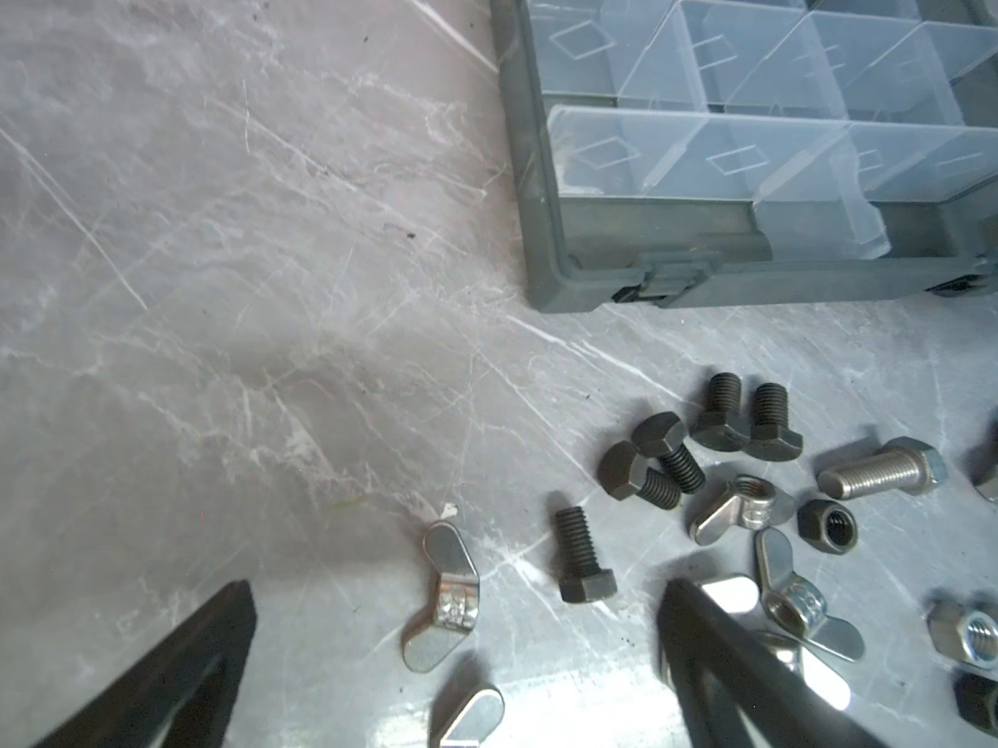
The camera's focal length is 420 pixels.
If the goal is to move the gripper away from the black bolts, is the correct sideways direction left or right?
Left.

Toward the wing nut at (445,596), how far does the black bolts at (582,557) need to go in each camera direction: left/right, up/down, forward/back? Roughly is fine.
Left by 6 cm, down by 1 cm and back by 1 cm.

